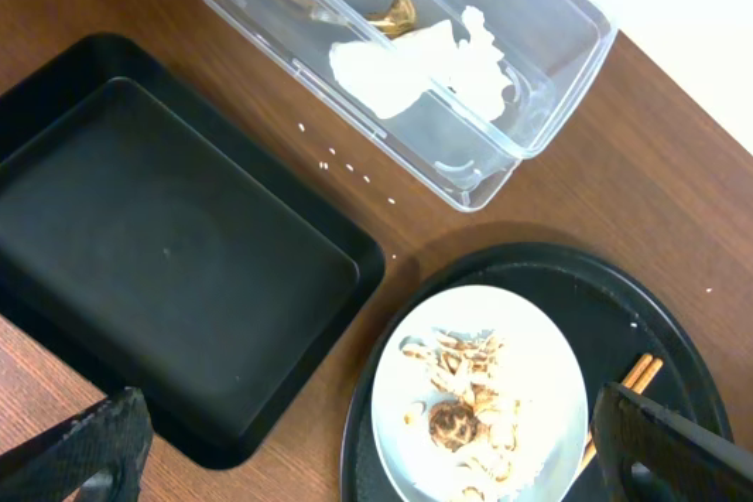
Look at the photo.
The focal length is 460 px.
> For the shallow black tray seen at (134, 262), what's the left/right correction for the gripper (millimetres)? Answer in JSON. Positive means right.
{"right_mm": -171}
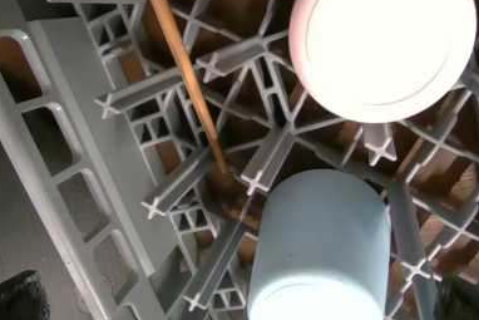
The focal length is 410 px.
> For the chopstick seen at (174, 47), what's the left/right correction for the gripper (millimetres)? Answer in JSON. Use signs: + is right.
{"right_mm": -37}
